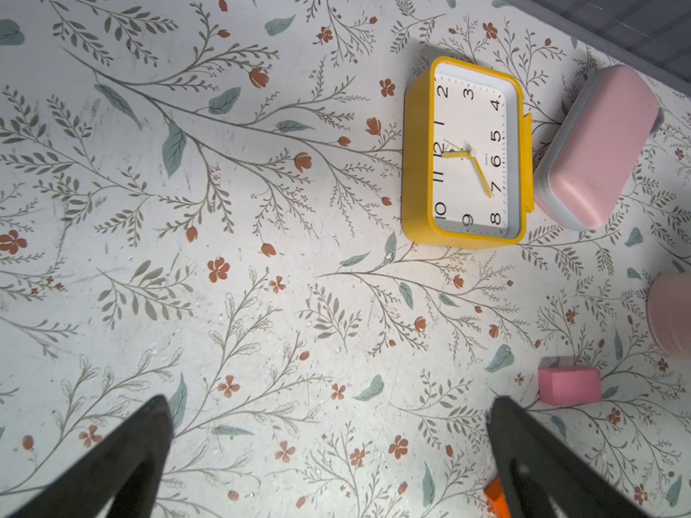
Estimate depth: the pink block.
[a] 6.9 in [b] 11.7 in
b
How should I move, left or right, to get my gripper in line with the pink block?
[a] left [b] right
b
